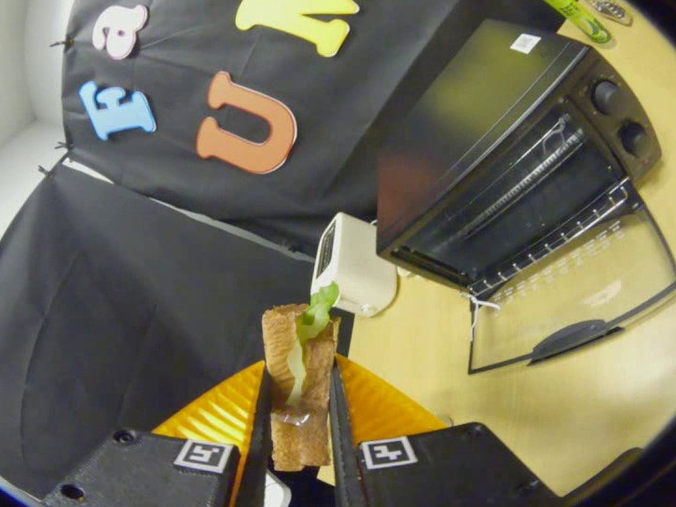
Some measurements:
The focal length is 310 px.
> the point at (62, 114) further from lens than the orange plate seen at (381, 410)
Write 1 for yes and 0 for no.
1
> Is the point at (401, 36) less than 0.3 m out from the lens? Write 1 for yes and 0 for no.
0
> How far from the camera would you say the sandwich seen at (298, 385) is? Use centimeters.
I'd say 12.1 cm.
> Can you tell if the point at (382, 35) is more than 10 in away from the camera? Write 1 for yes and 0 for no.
1
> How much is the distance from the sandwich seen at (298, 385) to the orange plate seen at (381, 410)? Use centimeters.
Best guess: 4.3 cm.
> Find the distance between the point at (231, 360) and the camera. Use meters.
It's 0.838 m away.
